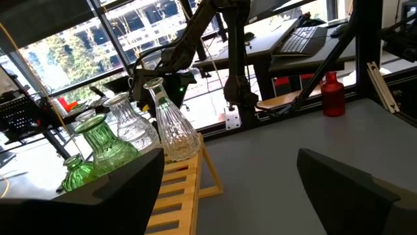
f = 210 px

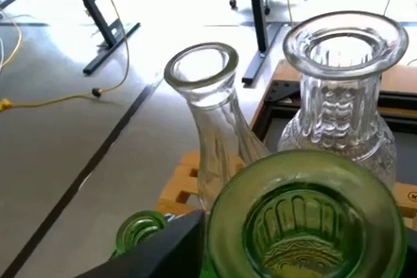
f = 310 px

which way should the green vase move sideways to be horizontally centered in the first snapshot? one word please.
Right.
